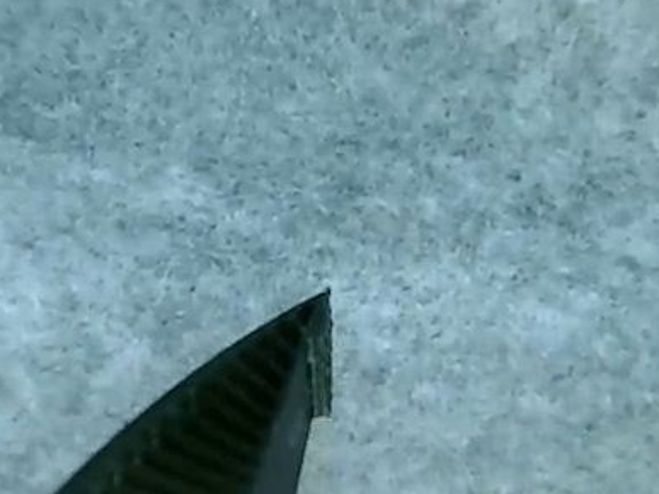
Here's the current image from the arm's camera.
Give the depth of the surface at (x=24, y=382) relative to the camera. In cm, please.
Answer: 13.7 centimeters.
Tell me if the surface at (x=198, y=12) is beyond 21 centimeters from the camera.
Answer: No.
How far do you reckon the surface at (x=249, y=493) is from the surface at (x=506, y=312)? In cm, please.
Answer: 5.9 centimeters.
The surface at (x=506, y=312) — depth? In cm, please.
Answer: 12.8 centimeters.
Can you tell how far the surface at (x=249, y=493) is from the camera? In cm, please.
Answer: 8.7 centimeters.
